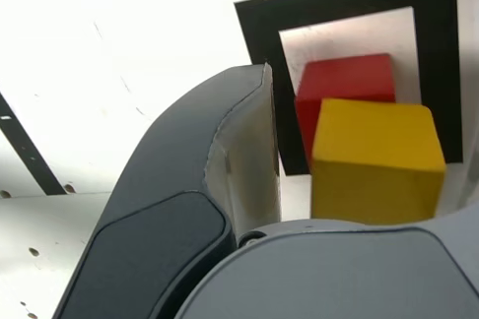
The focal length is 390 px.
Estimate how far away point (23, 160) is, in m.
0.274
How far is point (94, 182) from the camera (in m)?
0.270
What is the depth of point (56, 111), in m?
0.243
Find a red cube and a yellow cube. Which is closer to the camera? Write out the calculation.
Red cube: at (361, 78), depth ~ 16.4 cm
Yellow cube: at (378, 164), depth ~ 11.8 cm
Depths: 11.8 < 16.4
Answer: yellow cube
